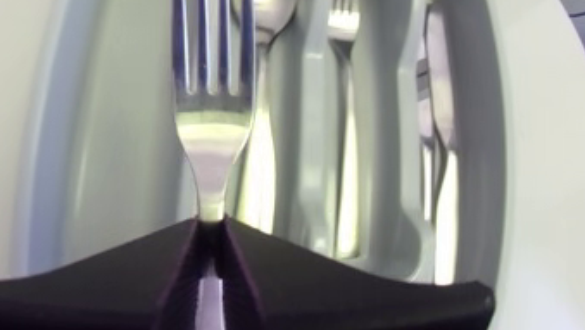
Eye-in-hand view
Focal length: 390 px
Tell me whether the surface at (x=11, y=71) is closer to the camera than the surface at (x=506, y=30). Return a boolean. -> true
I need the actual distance from the smaller fork near (x=344, y=14) to the surface at (x=523, y=95), not the on-screen one. -> about 0.189 metres
Is the grey tray near (x=62, y=92) nearer to the camera than the surface at (x=392, y=78), or the other way round? -> the grey tray near (x=62, y=92)
Is the surface at (x=523, y=95) or is the smaller fork near (x=344, y=14) the farther one from the camera? -> the surface at (x=523, y=95)
Work out which of the surface at (x=513, y=265) and the surface at (x=497, y=178) is closer to the camera. -> the surface at (x=497, y=178)
What is the distance between the camera and the knife near (x=437, y=128)? -> about 0.264 metres
how far away is the surface at (x=392, y=78) from the knife near (x=437, y=128) -> about 0.052 metres
